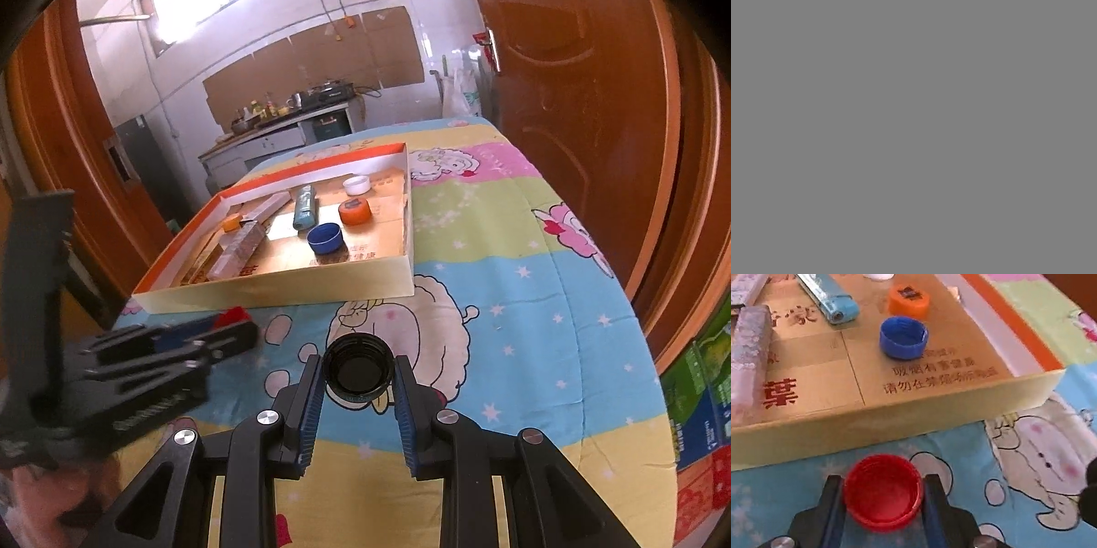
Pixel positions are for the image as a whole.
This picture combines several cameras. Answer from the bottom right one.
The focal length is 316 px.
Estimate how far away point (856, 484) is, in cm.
12.0
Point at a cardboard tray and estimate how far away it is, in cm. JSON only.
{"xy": [805, 450], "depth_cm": 14.0}
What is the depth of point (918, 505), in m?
0.11
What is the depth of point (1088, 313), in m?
0.51
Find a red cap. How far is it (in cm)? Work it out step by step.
Pixel: (883, 500)
Endpoints: (883, 453), (883, 532)
Apparent span = 532 - 453 = 79 px
Actual span ≈ 3.1 cm
Depth = focal length · actual span / apparent span = 316 · 3.1 / 79 = 12.4 cm
